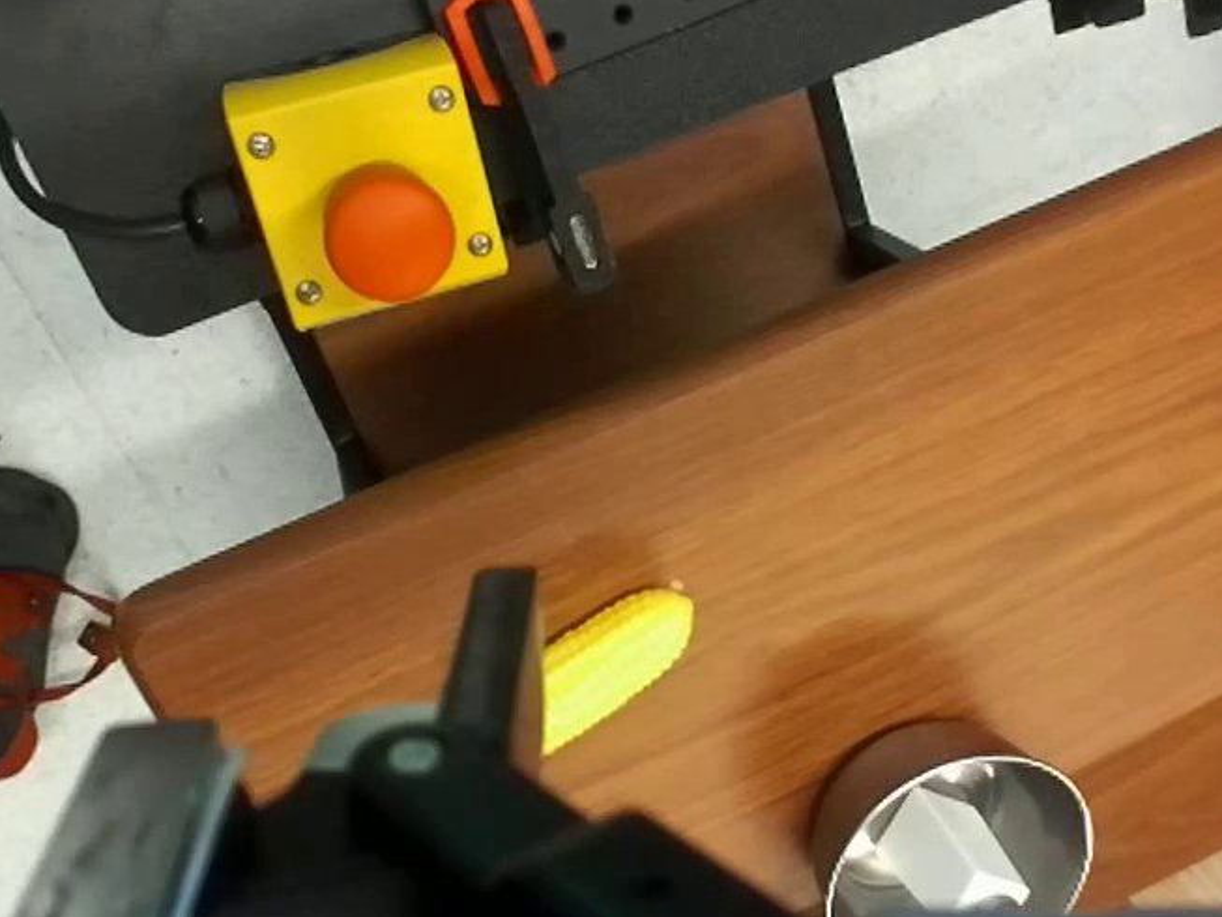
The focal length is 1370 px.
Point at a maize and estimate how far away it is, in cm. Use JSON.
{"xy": [612, 665], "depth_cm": 51.4}
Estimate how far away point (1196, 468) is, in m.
0.612
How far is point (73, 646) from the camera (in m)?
1.257
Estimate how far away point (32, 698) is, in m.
1.181
